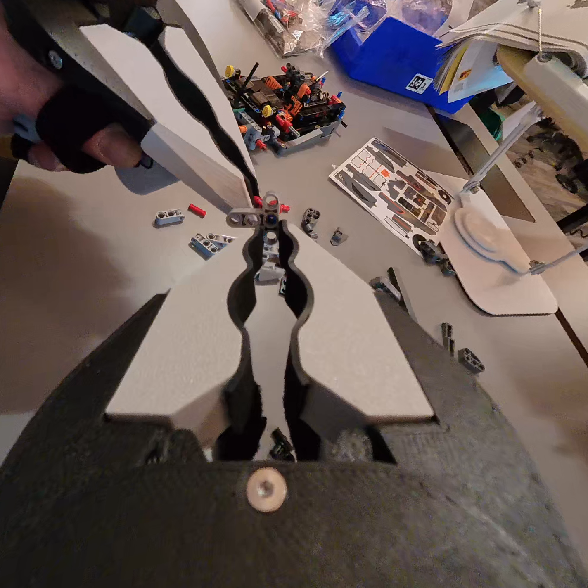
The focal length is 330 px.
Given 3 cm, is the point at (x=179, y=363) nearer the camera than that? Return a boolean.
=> False
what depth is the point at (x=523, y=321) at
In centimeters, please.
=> Roughly 41.3 cm
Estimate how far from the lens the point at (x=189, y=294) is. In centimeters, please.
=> Roughly 9.1 cm
